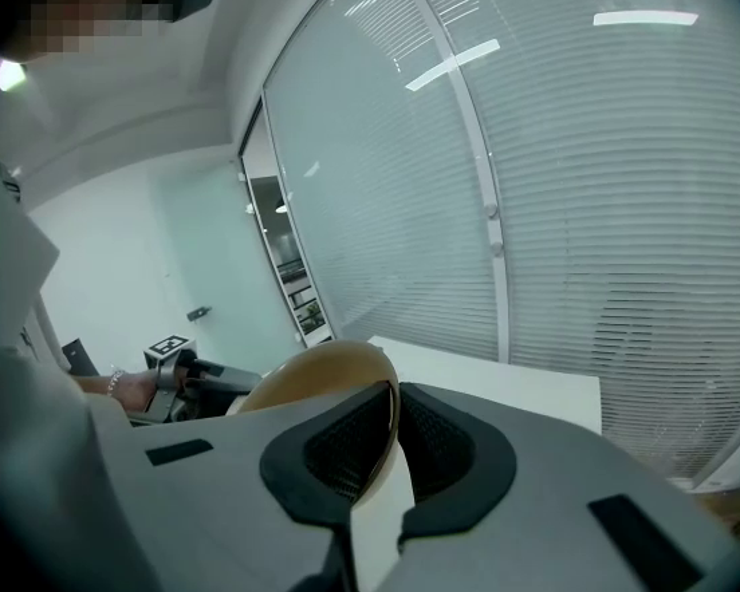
Which one is closer to the lens, the spot at pixel (256,281) or the spot at pixel (459,253), in this image?
Answer:
the spot at pixel (459,253)
Which would the camera see as farther away: the spot at pixel (327,162) or the spot at pixel (298,277)?
Answer:
the spot at pixel (298,277)
Of the spot at pixel (402,200) and the spot at pixel (280,166), which sits deeper in the scene?
Answer:
the spot at pixel (280,166)
